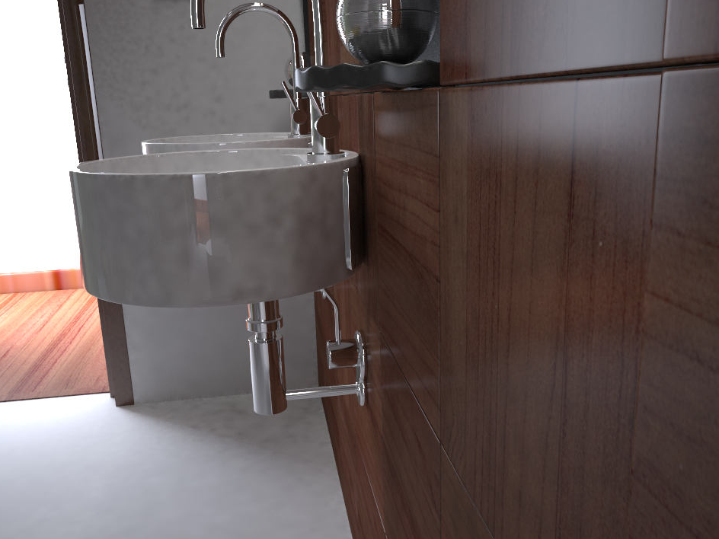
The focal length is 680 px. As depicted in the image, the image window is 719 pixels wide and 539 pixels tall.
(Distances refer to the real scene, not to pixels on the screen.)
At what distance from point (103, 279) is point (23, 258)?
3065mm

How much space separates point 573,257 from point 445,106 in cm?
24

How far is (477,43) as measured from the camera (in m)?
0.45

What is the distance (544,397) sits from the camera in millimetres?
375

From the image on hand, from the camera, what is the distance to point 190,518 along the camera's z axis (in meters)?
1.59

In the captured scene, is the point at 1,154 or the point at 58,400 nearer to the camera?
the point at 58,400

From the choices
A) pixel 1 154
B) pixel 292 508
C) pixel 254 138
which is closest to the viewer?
pixel 292 508

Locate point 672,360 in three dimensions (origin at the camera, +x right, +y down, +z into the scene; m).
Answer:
(0.11, 0.03, 0.24)

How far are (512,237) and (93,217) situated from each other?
62 cm

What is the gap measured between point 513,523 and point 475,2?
34 centimetres

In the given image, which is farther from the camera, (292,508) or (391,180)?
(292,508)

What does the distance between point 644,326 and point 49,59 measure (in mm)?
3678

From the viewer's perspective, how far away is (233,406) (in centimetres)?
217

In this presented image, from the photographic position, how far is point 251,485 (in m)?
1.72

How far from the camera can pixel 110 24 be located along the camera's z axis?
193 centimetres

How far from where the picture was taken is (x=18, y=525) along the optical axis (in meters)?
1.59

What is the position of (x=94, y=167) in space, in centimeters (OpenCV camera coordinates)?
(-40, -15, 102)

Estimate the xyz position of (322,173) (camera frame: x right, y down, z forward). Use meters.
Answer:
(-0.05, -0.12, 0.87)

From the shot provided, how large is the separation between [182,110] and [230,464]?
1.04 meters

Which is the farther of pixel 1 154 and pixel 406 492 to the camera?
pixel 1 154

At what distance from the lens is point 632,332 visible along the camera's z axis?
28 centimetres

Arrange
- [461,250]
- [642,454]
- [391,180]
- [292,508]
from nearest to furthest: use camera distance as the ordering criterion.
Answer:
[642,454]
[461,250]
[391,180]
[292,508]

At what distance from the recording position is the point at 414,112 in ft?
2.09
